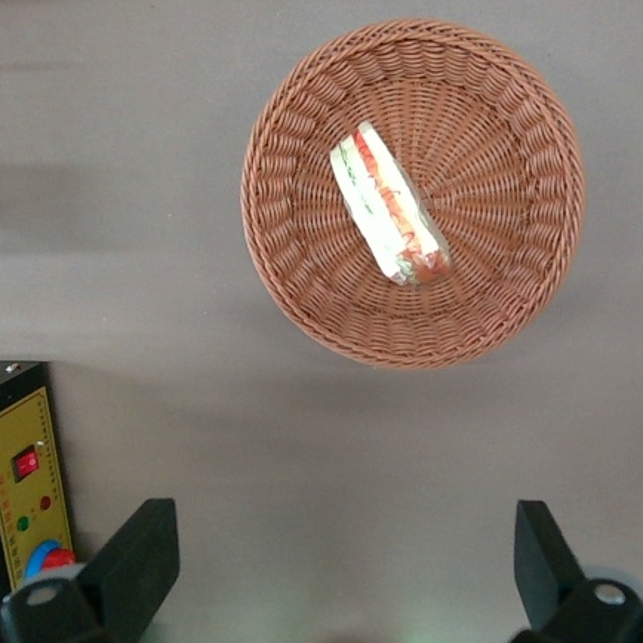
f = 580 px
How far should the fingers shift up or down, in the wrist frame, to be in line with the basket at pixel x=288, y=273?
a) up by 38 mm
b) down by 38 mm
a
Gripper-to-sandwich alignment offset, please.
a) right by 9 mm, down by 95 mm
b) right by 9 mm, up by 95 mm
b
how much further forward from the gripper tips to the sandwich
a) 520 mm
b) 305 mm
b
